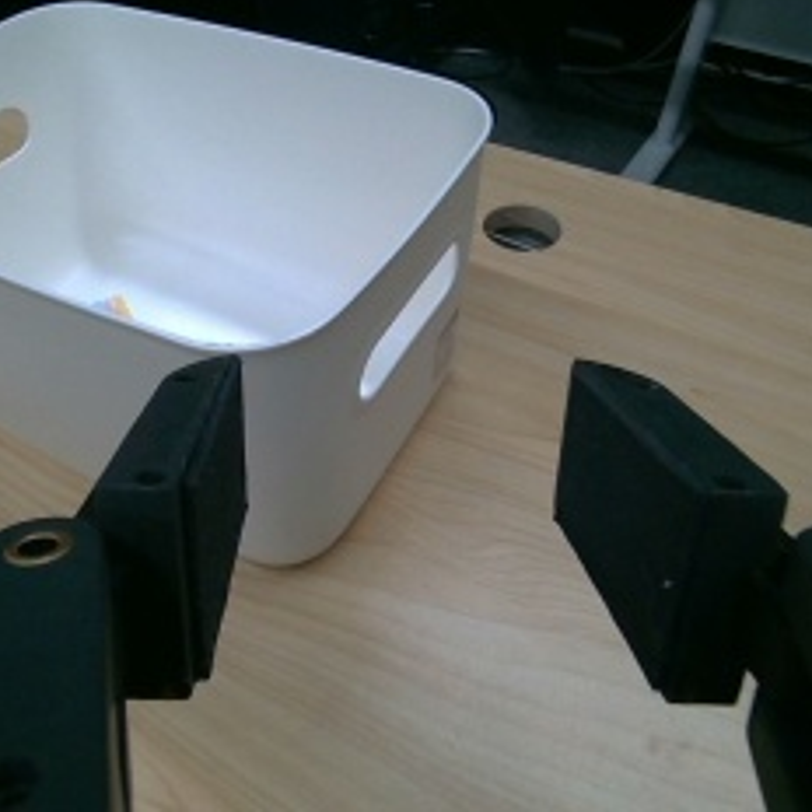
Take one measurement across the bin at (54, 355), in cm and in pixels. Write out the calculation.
True span ≈ 21.8 cm
Edge pixels: (21, 436), (233, 30)
Span in pixels = sqrt((233 - 21)^2 + (436 - 30)^2) = 458 px
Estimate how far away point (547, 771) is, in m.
0.278
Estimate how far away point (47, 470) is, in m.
0.375
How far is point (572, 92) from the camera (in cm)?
192.6
